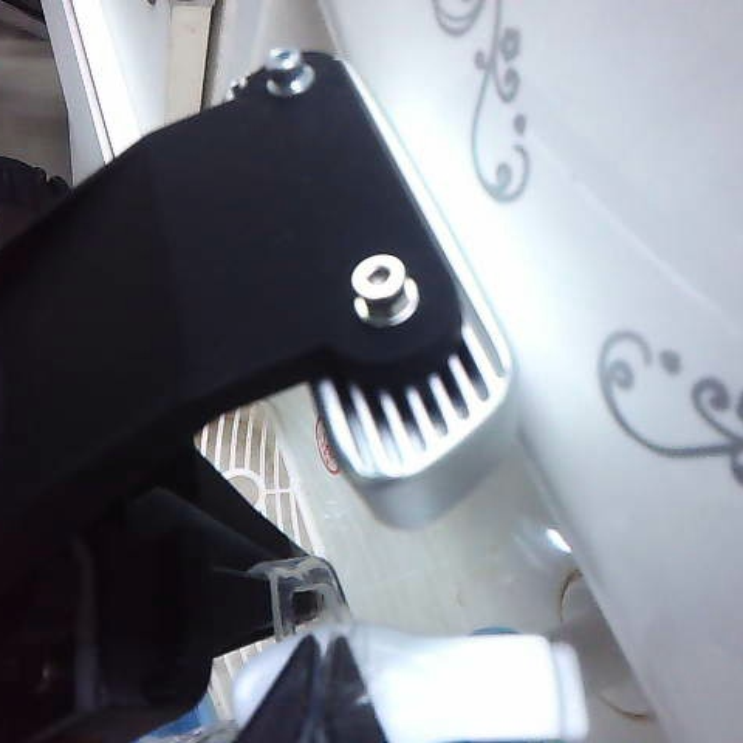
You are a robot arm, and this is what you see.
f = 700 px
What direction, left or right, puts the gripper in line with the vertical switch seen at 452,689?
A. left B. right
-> B.
